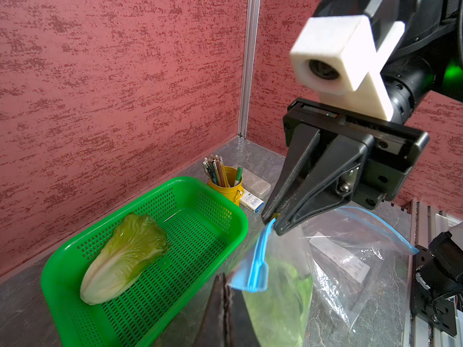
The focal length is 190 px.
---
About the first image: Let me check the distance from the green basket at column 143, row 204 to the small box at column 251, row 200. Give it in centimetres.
32.1
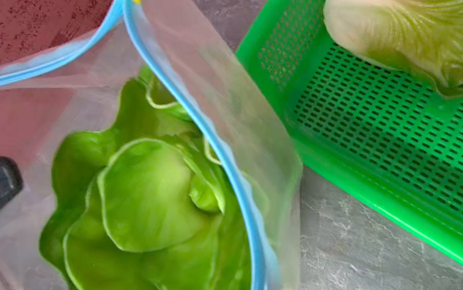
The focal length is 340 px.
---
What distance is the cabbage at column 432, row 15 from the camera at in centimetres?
29.0
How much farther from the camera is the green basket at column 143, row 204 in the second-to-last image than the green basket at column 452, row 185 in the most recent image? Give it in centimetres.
16.9
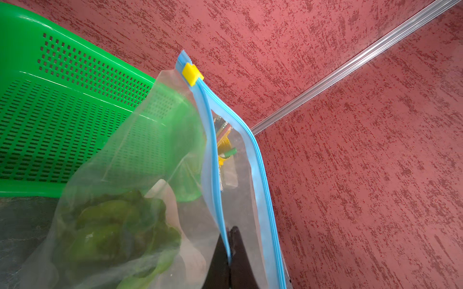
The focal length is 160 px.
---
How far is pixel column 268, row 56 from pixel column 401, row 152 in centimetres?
54.1
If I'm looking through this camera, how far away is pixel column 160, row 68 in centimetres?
51.7
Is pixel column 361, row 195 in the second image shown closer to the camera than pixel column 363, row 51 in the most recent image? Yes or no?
yes
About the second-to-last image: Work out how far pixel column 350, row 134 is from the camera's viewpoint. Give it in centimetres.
37.7
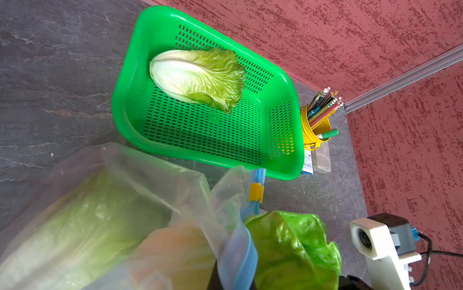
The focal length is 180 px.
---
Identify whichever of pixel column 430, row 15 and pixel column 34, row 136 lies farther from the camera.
pixel column 430, row 15
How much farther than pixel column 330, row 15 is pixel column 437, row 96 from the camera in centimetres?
13.1
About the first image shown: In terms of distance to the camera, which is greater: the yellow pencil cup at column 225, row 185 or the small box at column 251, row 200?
small box
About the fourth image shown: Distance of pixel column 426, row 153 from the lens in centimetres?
61.6
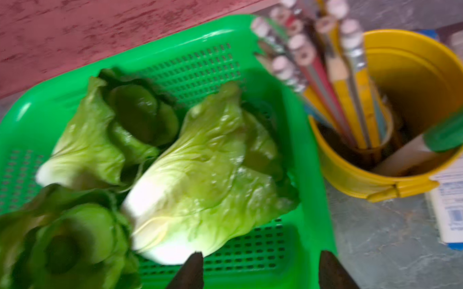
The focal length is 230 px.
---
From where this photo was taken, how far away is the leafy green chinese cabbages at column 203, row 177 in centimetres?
18.3
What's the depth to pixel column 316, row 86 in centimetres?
9.1
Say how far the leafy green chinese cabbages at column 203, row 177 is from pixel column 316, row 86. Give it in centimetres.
11.7
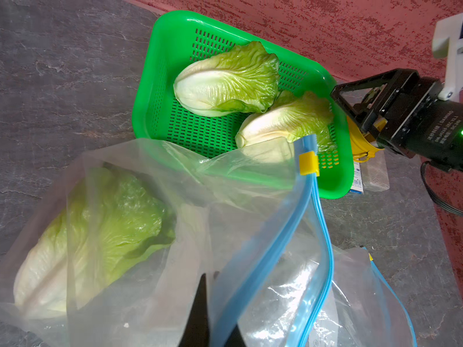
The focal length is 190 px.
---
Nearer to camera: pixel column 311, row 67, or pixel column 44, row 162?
pixel column 44, row 162
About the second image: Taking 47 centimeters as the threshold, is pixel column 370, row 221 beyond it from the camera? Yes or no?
no
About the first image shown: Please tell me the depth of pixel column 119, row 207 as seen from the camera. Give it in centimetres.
62.0
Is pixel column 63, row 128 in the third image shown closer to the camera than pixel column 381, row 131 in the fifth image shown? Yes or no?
no
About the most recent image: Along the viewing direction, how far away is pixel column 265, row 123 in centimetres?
34.7
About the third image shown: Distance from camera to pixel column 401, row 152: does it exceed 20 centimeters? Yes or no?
yes
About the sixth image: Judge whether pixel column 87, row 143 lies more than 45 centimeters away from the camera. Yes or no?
no
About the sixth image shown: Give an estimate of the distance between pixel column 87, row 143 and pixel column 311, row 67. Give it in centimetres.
44.2
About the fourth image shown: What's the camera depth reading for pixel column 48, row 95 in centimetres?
29.1
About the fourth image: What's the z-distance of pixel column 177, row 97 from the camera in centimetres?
38.1
